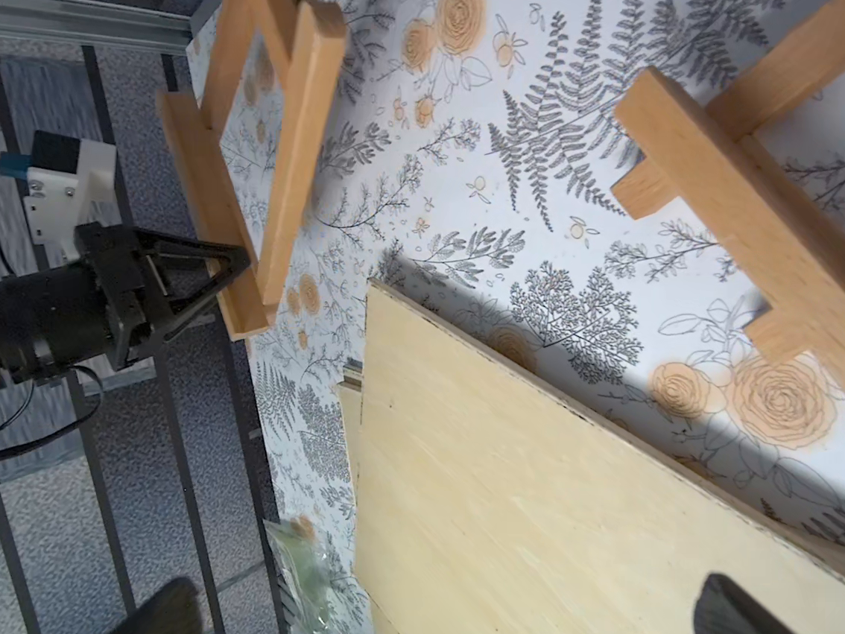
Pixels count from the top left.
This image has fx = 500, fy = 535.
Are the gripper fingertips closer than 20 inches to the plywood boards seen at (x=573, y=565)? yes
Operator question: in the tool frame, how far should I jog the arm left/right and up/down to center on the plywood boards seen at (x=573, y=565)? 2.9 inches right / 6.5 inches down
